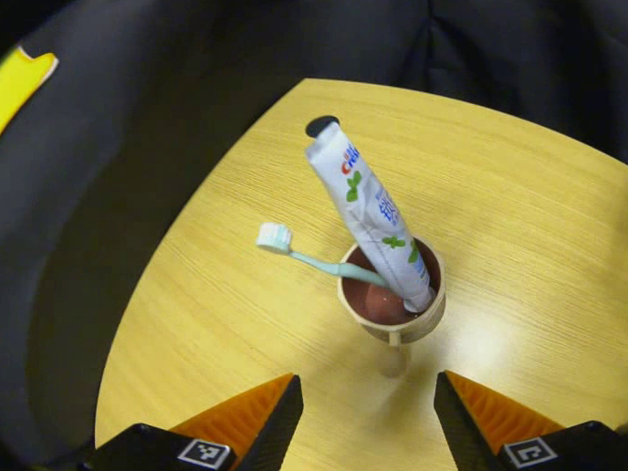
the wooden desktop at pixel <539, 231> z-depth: 11.3 in
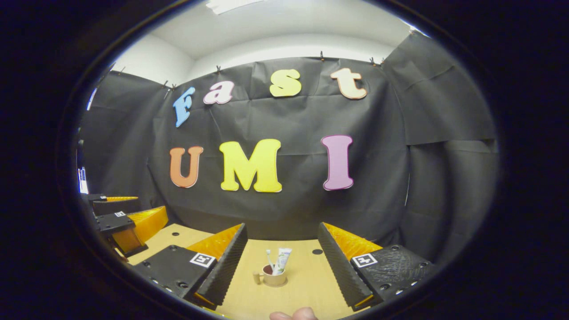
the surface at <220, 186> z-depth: 28.5 in
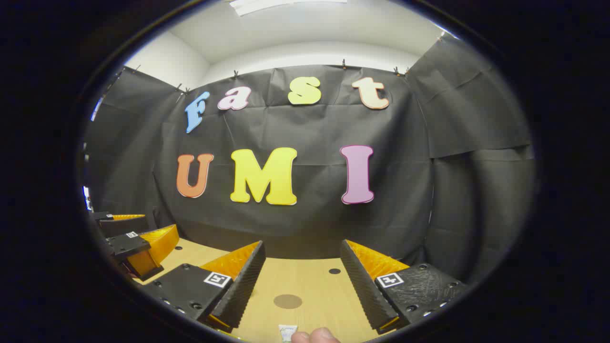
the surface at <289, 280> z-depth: 18.6 in
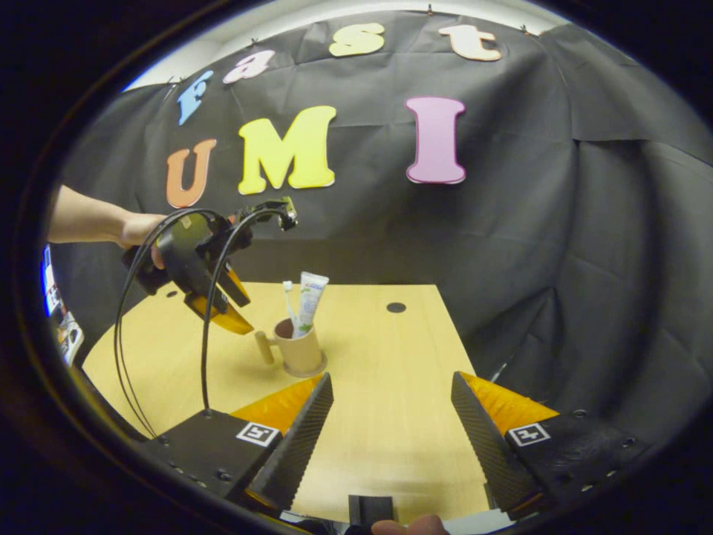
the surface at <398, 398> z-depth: 13.3 in
